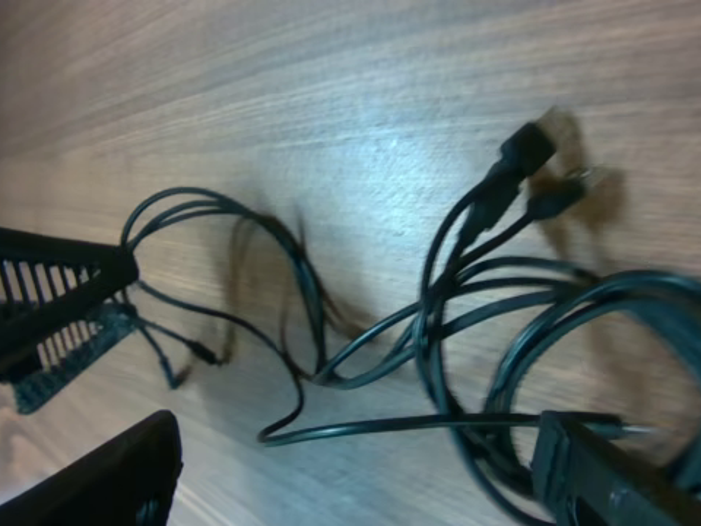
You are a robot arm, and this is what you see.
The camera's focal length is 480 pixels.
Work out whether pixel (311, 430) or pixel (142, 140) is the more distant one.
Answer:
pixel (142, 140)
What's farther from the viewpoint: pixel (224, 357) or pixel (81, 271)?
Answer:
pixel (224, 357)
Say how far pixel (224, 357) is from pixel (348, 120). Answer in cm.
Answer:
17.0
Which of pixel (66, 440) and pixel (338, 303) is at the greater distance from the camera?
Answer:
pixel (66, 440)
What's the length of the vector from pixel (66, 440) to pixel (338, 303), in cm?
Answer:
38.5
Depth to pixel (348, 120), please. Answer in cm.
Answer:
24.4
